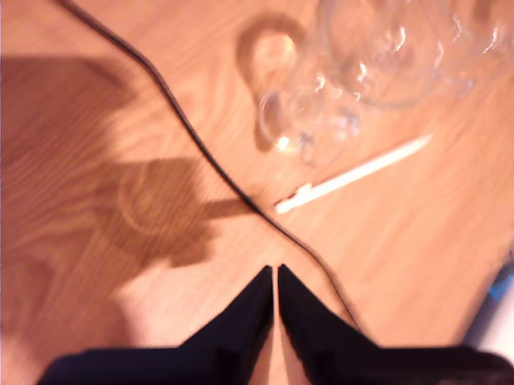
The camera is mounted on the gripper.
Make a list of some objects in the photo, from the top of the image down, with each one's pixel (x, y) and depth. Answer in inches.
clear glass: [361, 57], 11.3 in
white pen: [307, 192], 10.3 in

